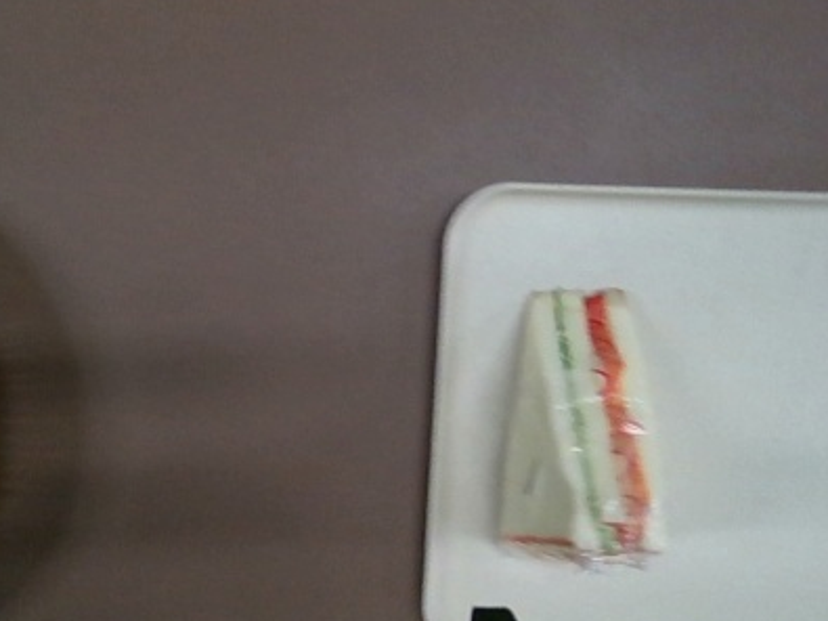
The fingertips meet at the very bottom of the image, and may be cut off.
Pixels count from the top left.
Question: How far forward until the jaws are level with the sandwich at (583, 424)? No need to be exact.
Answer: 26 cm.

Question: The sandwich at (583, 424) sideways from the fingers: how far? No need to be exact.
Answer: Right 16 cm.

